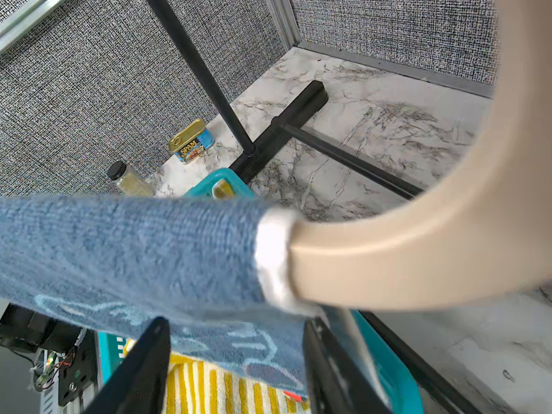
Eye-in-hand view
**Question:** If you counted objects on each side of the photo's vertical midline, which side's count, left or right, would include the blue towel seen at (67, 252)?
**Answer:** left

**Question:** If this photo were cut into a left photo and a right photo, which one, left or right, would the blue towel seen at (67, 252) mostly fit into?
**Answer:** left

